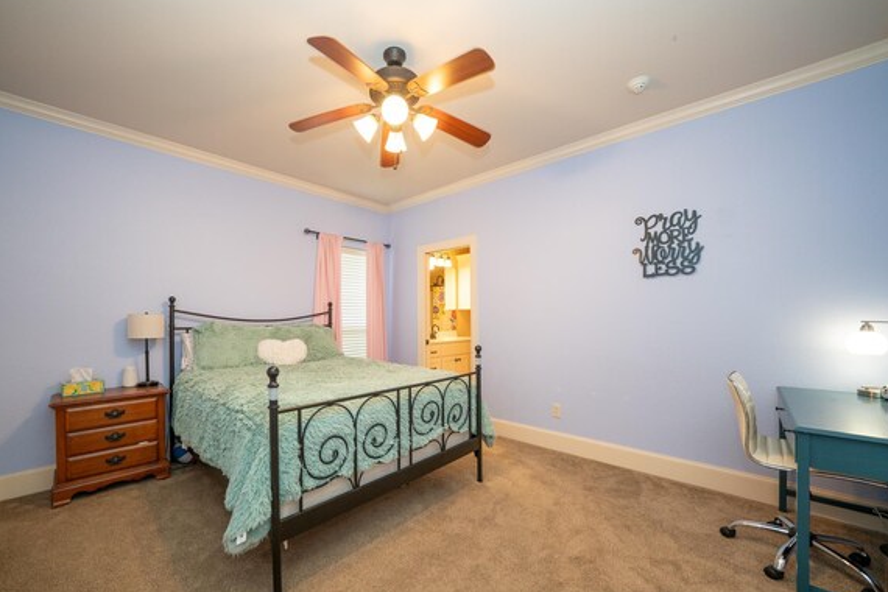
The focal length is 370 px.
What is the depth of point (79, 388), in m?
2.840
